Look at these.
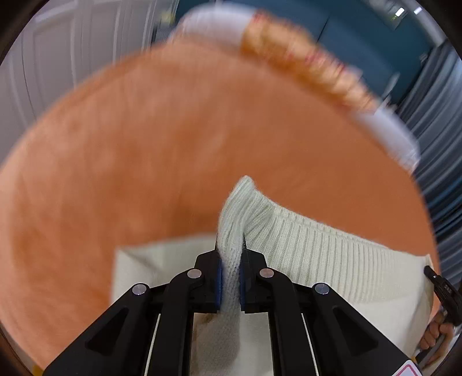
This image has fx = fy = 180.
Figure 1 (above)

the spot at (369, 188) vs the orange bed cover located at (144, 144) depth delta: 163 millimeters
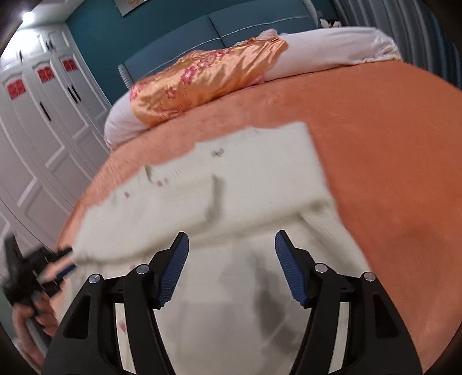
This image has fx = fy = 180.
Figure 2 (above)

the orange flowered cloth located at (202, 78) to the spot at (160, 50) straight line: 1062 millimeters
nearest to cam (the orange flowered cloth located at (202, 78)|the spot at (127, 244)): The spot at (127, 244)
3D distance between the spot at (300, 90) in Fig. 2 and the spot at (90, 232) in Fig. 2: 652 millimeters
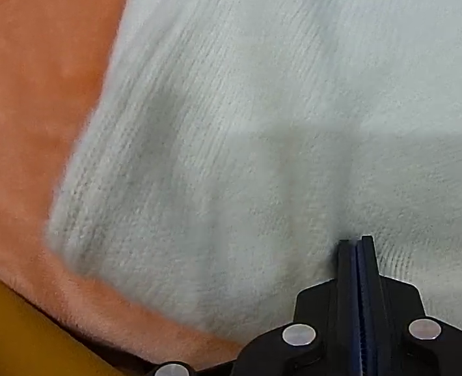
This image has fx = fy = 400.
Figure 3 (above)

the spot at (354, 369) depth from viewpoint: 71 millimeters
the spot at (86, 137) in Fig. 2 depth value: 1156 millimeters
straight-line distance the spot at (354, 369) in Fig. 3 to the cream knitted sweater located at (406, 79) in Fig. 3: 106 millimeters
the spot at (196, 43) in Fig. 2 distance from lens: 1110 millimeters
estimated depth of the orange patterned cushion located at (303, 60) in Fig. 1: 586 millimeters
